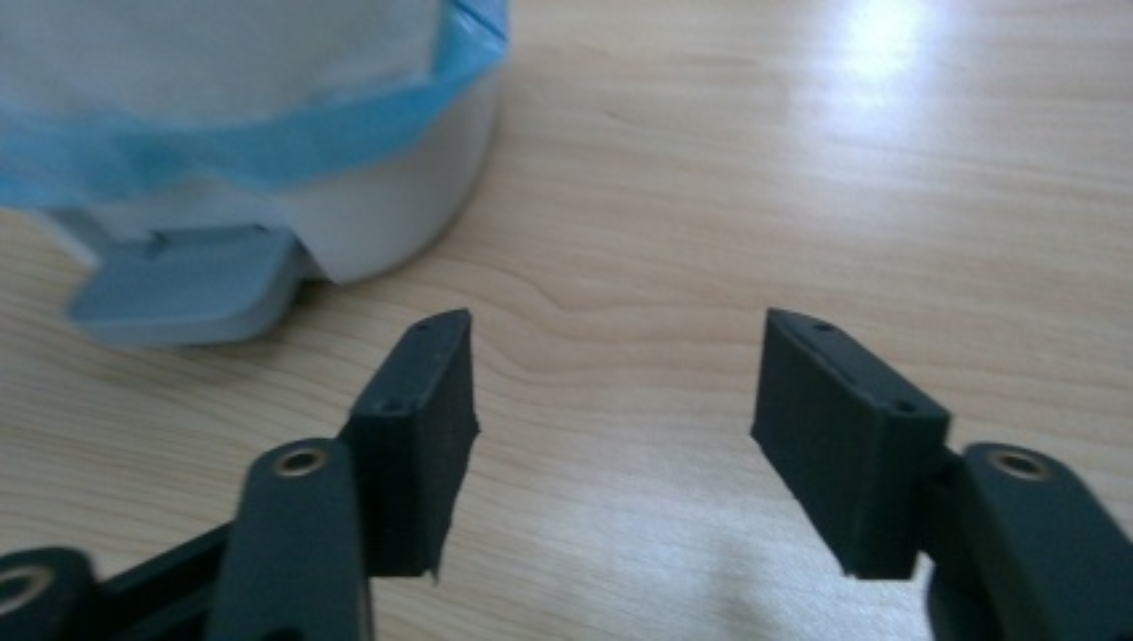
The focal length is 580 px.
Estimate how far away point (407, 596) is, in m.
0.14
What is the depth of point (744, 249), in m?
0.20
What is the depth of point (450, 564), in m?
0.15
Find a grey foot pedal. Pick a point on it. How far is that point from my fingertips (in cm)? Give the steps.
Where the fingertips would meet: pixel (611, 353), depth ≈ 11.2 cm
Grey foot pedal: pixel (191, 287), depth ≈ 17.6 cm
Forward = object depth − fingertip depth = 17.6 − 11.2 = 6.4 cm
Right of the fingertips ≈ -12.3 cm
Down from the fingertips ≈ -1.6 cm
Total distance = √(forward² + right² + down²) = √(6.4² + (-12.3)² + (-1.6)²) = 14.0 cm
